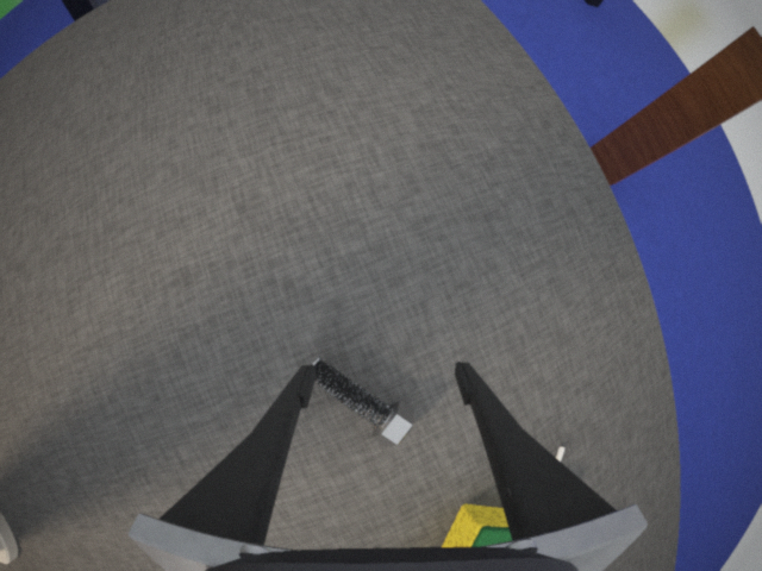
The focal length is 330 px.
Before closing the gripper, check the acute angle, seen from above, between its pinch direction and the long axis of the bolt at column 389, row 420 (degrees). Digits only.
39
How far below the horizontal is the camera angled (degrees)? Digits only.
78
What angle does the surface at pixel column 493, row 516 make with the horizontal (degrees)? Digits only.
90
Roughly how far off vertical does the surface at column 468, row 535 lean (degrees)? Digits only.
1
